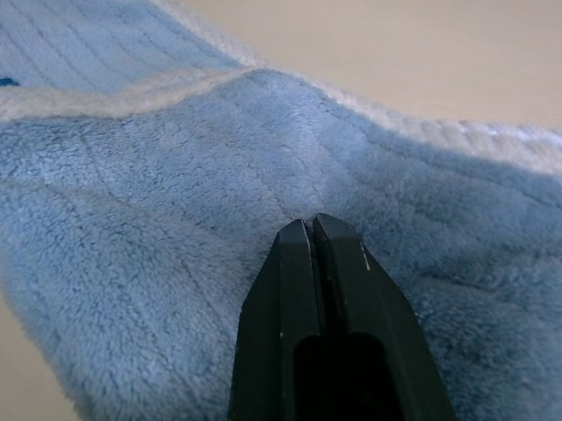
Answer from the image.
Operator: Identify the one closer to the camera: the spot at pixel (432, 267) or the spot at pixel (158, 118).
Robot: The spot at pixel (432, 267), by the look of it.
Operator: How far away from the viewer does the spot at pixel (187, 326) sit?
Robot: Somewhere near 0.075m.
Operator: Estimate the true distance between the spot at pixel (187, 326) and the spot at pixel (169, 346).
Robot: Best guess: 0.005m.
Operator: how far away is the spot at pixel (59, 219) from the spot at pixel (158, 118)
Robot: I'd say 0.045m.
Operator: Give me the depth of the spot at pixel (539, 224).
Robot: It's roughly 0.080m from the lens.
Operator: Using depth, how far is the spot at pixel (487, 183) from the spot at pixel (539, 224)?
Robot: Roughly 0.016m.
Operator: What's the depth to the spot at pixel (59, 219)?
Robot: The depth is 0.085m.
